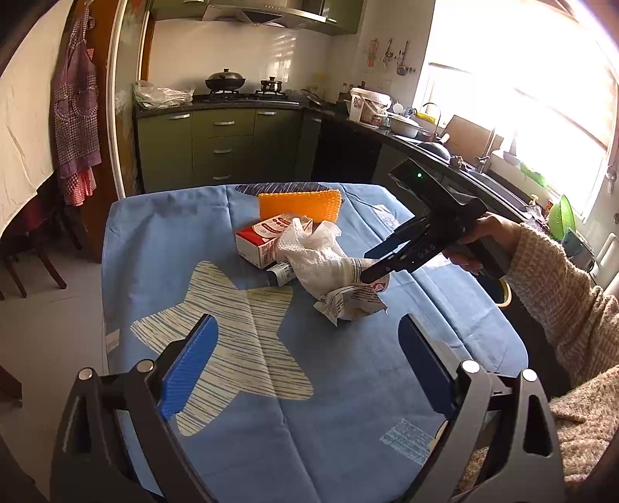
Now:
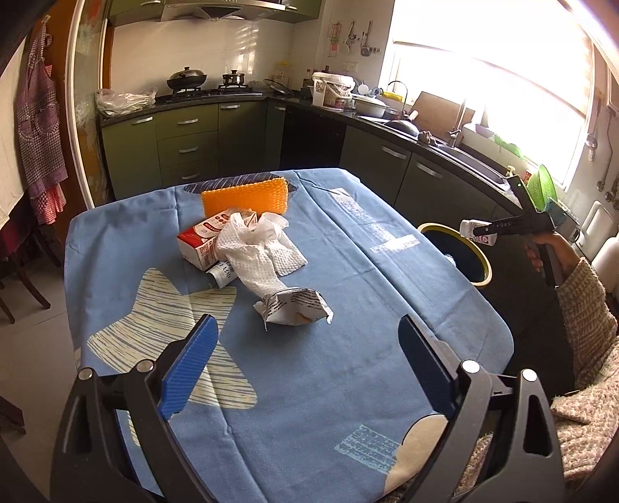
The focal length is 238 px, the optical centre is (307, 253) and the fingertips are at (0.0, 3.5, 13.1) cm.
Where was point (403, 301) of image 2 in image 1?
[438, 313]
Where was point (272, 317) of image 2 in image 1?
[336, 314]
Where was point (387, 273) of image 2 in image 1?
[424, 287]
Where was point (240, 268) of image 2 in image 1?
[300, 270]
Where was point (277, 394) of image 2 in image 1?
[331, 387]
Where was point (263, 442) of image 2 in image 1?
[316, 432]
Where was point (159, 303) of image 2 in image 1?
[214, 295]
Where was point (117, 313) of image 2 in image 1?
[167, 301]
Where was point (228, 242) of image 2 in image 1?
[289, 245]
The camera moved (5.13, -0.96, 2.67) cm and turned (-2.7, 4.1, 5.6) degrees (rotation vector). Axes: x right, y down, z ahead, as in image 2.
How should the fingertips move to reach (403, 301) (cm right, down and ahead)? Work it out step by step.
Same point in image 1: (438, 313)
Lens distortion: too large to triangulate
Depth ≈ 30.9 cm
Right of the camera ≈ 13.4 cm
Down from the camera ≈ 6.8 cm
Offset = (right, down, depth) - fingertips = (13.4, 6.8, 30.9) - (0.0, 3.5, 13.1) = (13.4, 3.3, 17.8) cm
If I closed now, would that point be between the fingertips? no
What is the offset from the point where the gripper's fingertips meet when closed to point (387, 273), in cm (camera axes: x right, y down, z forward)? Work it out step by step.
Same point in image 1: (424, 287)
Lens distortion: too large to triangulate
Depth ≈ 34.8 cm
Right of the camera ≈ 12.2 cm
Down from the camera ≈ 3.0 cm
Offset = (right, down, depth) - fingertips = (12.2, 3.0, 34.8) - (0.0, 3.5, 13.1) = (12.2, -0.5, 21.7) cm
If I closed now, would that point be between the fingertips? no
